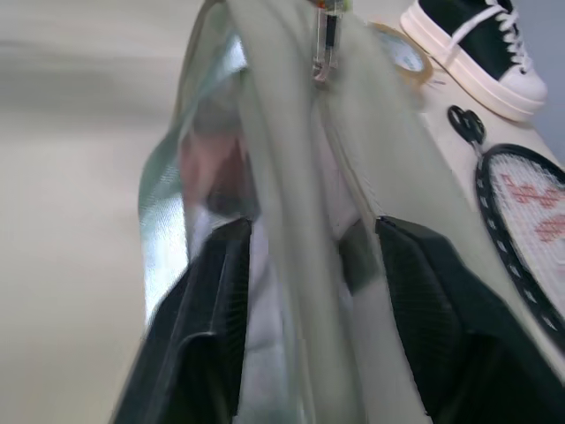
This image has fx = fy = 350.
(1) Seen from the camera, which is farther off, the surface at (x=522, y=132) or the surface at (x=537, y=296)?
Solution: The surface at (x=522, y=132).
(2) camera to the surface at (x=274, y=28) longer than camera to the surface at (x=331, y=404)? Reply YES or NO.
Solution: YES.
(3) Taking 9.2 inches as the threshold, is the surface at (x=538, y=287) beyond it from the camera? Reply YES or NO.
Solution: YES.
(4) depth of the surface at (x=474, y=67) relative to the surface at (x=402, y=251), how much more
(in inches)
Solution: 15.5 inches.
